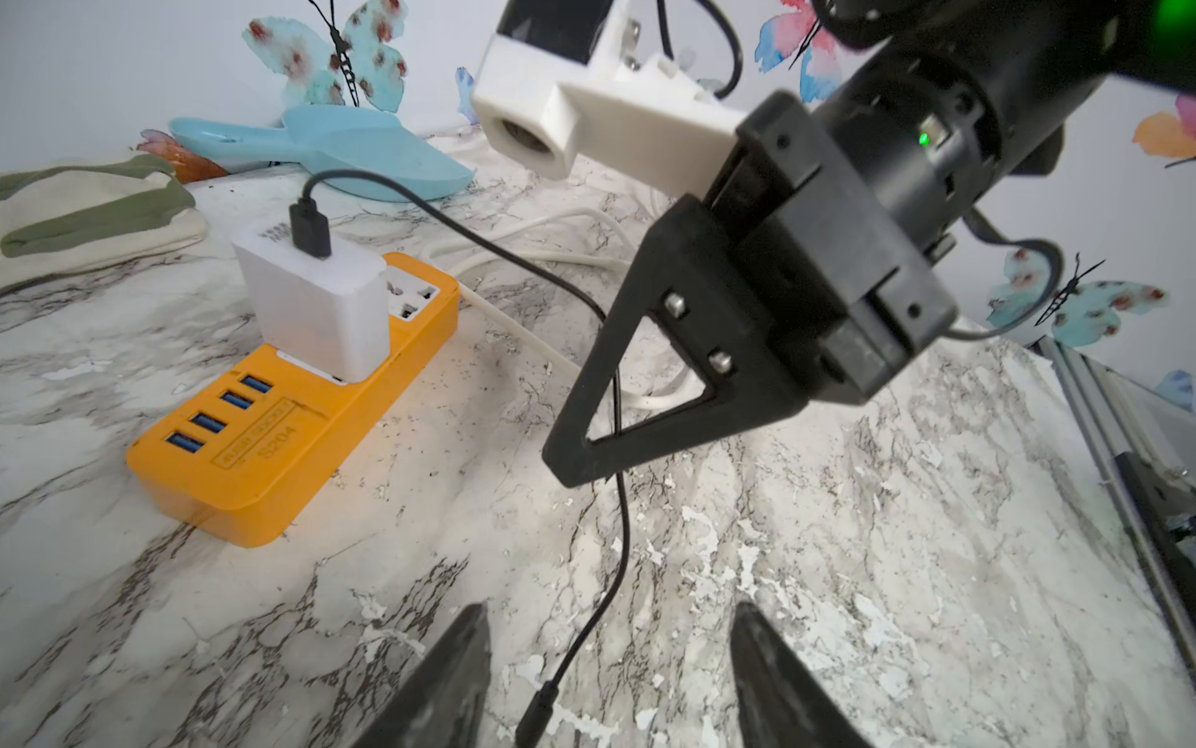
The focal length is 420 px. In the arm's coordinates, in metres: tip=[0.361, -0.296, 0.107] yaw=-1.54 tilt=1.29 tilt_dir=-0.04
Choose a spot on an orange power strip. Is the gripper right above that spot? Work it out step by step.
Orange power strip: pixel (278, 447)
Spot straight below the gripper: (545, 708)
Error right in the picture ~ -0.121 m
Error up in the picture ~ 0.072 m
Picture right, in the arm's axes = (cos(yaw), sin(yaw)) = (cos(-1.54), sin(-1.54)) = (0.031, -1.000)
Picture up, in the arm's axes = (-sin(yaw), cos(yaw)) = (1.000, 0.031)
Move = error right * picture right + error up * picture up = -0.121 * (0.031, -1.000) + 0.072 * (1.000, 0.031) = (0.068, 0.123) m
Target = tip + move = (0.361, -0.296) + (0.068, 0.123) = (0.429, -0.173) m
Length of the move = sqrt(0.068**2 + 0.123**2) = 0.141 m
Lined up (within 0.02 m)? 0.141 >= 0.02, so no
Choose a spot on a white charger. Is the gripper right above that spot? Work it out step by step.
White charger: pixel (309, 303)
Spot straight below the gripper: (545, 708)
Error right in the picture ~ -0.118 m
Error up in the picture ~ 0.110 m
Picture right, in the arm's axes = (cos(yaw), sin(yaw)) = (cos(-1.54), sin(-1.54)) = (0.031, -1.000)
Picture up, in the arm's axes = (-sin(yaw), cos(yaw)) = (1.000, 0.031)
Move = error right * picture right + error up * picture up = -0.118 * (0.031, -1.000) + 0.110 * (1.000, 0.031) = (0.106, 0.121) m
Target = tip + move = (0.361, -0.296) + (0.106, 0.121) = (0.467, -0.175) m
Length of the move = sqrt(0.106**2 + 0.121**2) = 0.161 m
Lined up (within 0.02 m)? 0.161 >= 0.02, so no
